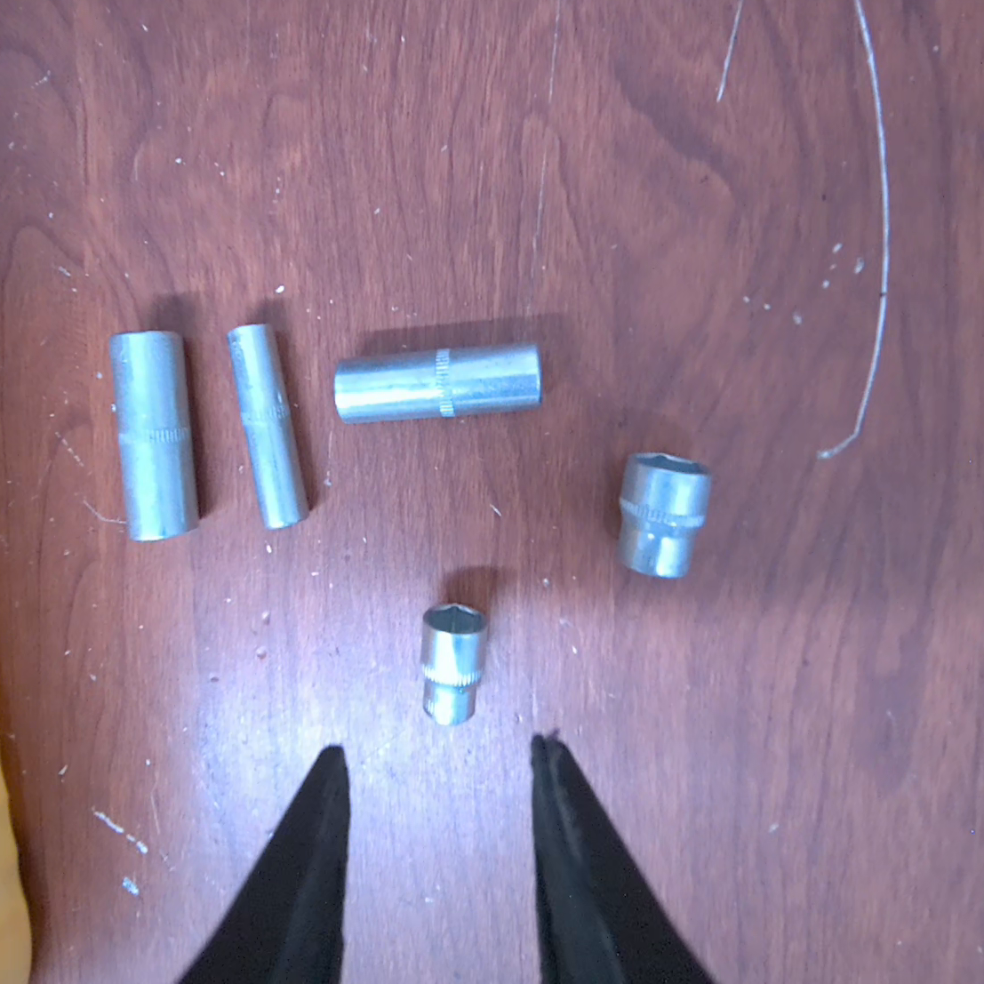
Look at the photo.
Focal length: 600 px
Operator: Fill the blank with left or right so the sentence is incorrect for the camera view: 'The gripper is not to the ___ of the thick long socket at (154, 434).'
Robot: Right
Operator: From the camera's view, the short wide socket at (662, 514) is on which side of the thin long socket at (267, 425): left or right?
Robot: Right
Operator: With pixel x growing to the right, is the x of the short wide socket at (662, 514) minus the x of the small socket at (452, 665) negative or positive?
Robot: Positive
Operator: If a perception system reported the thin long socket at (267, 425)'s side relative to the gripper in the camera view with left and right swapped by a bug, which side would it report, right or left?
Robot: Right
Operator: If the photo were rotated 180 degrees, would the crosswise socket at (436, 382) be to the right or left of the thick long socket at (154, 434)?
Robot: Left
